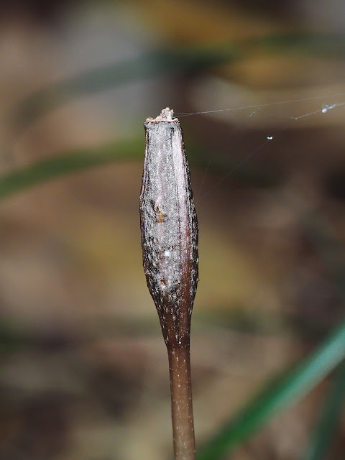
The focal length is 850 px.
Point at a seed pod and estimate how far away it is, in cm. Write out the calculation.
Pixel: (168, 226)
Edge pixels: (162, 112), (177, 345)
Span in pixels = sqrt((177 - 162)^2 + (345 - 112)^2) = 233 px
Real span ≈ 2.5 cm
Distance = focal length * real span / span in pixels = 850 * 2.5 / 233 = 9.1 cm
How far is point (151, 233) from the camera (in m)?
0.091
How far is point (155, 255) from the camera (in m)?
0.091
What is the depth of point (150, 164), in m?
0.091
